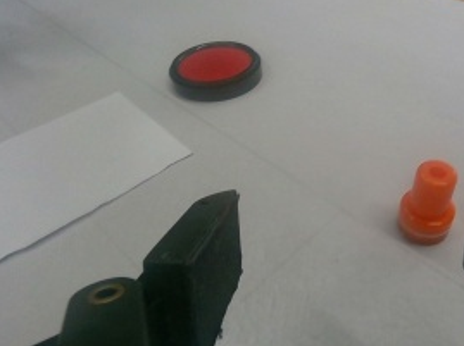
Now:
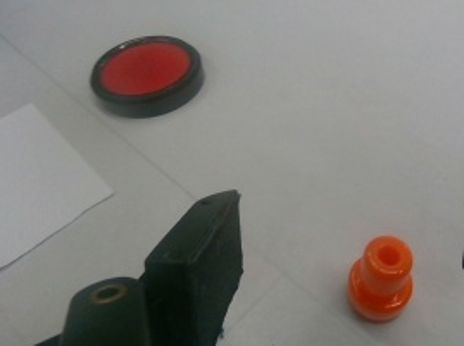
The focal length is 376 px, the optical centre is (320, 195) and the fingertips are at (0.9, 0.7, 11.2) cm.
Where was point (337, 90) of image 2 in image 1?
[376, 84]
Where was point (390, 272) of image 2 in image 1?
[441, 183]
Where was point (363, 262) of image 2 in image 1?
[412, 188]
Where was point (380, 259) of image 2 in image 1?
[431, 174]
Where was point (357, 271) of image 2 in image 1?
[408, 198]
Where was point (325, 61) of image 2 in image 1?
[364, 63]
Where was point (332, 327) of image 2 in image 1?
[386, 247]
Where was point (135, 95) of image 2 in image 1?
[206, 82]
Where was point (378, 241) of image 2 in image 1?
[427, 163]
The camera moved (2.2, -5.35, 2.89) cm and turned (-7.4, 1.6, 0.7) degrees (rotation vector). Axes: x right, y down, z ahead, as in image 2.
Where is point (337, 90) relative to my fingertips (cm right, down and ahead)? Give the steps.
Match in image 1: (376, 84)
Lens distortion: small
Without the rotation = (376, 84) rotated by (7.4, -1.6, -0.7) degrees = (366, 29)
Shift in y = 29 - 90 = -61 px
Pixels from centre = 29 - 195 = -166 px
Depth = (focal length · move down - pixels from centre · move ahead) / shift = (376 · (-5.35) - (-166) · 2.89) / (-61) = (-2011.6 - (-479.74)) / (-61) = -1531.86 / (-61) = 25.1 cm
Right of the camera = (x - centre x) · depth / focal length = (337 - 320) · 25.1 / 376 = 1.1 cm
Down from the camera = (y - centre y) · depth / focal length = (90 - 195) · 25.1 / 376 = -7.0 cm
Offset = (right, down, depth) - fingertips = (1.1, -7.0, 25.1) - (0.9, 0.7, 11.2) = (0.2, -7.7, 13.9) cm
Would the fingertips close on that exact spot? no
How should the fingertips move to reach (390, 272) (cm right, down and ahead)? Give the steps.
Match in image 1: (441, 183)
Lens distortion: small
Without the rotation = (441, 183) rotated by (7.4, -1.6, -0.7) degrees = (431, 133)
Shift in y = 133 - 272 = -139 px
Pixels from centre = 133 - 195 = -62 px
Depth = (focal length · move down - pixels from centre · move ahead) / shift = (376 · (-5.35) - (-62) · 2.89) / (-139) = (-2011.6 - (-179.18)) / (-139) = -1832.42 / (-139) = 13.2 cm
Right of the camera = (x - centre x) · depth / focal length = (390 - 320) · 13.2 / 376 = 2.5 cm
Down from the camera = (y - centre y) · depth / focal length = (272 - 195) · 13.2 / 376 = 2.7 cm
Offset = (right, down, depth) - fingertips = (2.5, 2.7, 13.2) - (0.9, 0.7, 11.2) = (1.6, 2.0, 2.0) cm
Would the fingertips close on that exact spot? no
